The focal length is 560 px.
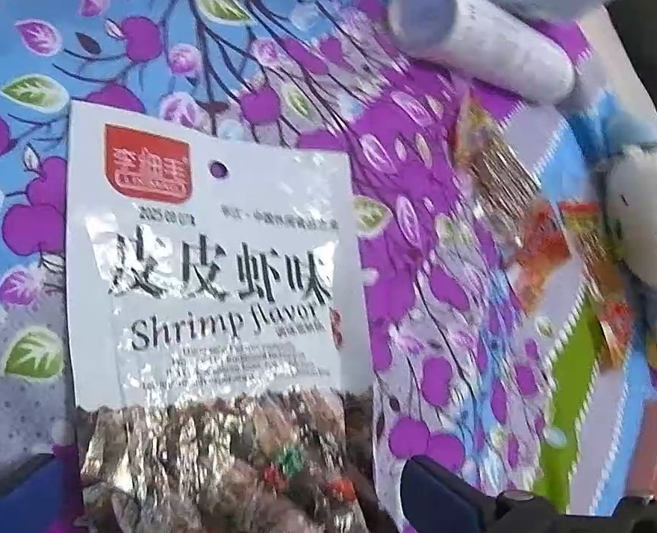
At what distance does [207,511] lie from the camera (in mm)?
153

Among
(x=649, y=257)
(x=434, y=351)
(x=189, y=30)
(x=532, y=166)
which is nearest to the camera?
(x=189, y=30)

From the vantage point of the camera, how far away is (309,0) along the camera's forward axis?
0.260m

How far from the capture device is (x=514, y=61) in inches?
14.46

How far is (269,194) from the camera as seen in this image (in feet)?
0.706

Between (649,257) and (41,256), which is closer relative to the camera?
(41,256)

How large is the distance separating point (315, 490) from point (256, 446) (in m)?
0.025

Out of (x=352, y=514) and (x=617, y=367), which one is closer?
(x=352, y=514)

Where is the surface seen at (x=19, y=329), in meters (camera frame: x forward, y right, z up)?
(0.138, -0.085, -0.016)

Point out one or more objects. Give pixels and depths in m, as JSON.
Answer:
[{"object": "glossy rectangular shrimp snack packet", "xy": [214, 341], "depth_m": 0.178}]

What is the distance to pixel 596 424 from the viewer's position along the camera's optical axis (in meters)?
0.378

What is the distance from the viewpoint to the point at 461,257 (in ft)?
0.983

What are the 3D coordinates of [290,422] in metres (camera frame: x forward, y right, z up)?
(0.178, -0.012, -0.051)

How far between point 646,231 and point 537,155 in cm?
13.1

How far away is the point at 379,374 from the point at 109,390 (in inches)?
4.51

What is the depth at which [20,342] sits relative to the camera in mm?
138

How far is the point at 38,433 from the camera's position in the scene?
0.135m

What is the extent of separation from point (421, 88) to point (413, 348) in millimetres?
169
